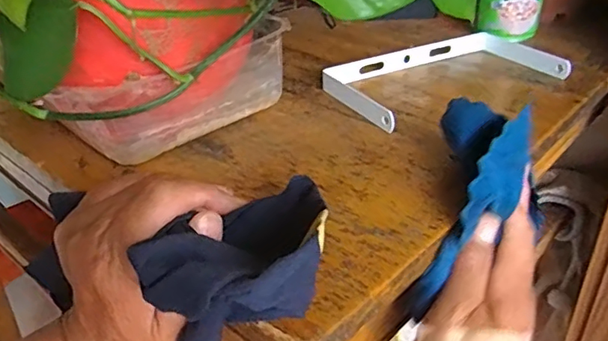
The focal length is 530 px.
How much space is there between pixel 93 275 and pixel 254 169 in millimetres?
133

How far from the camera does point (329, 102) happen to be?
16.95 inches

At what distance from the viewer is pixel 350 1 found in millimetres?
234

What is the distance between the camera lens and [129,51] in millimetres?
314

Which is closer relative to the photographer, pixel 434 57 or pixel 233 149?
pixel 233 149

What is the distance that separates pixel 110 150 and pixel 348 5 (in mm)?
187

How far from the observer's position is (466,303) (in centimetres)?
26.9

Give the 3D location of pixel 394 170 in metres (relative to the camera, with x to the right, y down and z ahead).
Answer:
(0.057, 0.000, 0.338)

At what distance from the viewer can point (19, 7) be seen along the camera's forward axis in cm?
24.7

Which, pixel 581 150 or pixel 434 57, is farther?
pixel 581 150

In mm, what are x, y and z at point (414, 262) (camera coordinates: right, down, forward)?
(55, 46, 267)

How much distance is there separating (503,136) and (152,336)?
205 millimetres

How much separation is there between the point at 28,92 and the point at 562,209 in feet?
1.91

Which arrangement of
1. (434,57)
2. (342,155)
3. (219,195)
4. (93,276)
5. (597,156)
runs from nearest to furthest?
1. (93,276)
2. (219,195)
3. (342,155)
4. (434,57)
5. (597,156)

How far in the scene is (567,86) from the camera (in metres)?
0.45

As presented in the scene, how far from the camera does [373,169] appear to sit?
0.34 meters

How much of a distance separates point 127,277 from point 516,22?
0.47 m

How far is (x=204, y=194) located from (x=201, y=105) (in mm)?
119

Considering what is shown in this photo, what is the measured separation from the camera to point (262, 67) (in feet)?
1.25

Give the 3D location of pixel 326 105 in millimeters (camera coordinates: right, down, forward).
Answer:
(18, -52, 427)

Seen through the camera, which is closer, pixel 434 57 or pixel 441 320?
pixel 441 320

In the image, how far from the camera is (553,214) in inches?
24.38

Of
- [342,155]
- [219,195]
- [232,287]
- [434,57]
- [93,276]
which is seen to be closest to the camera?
[232,287]
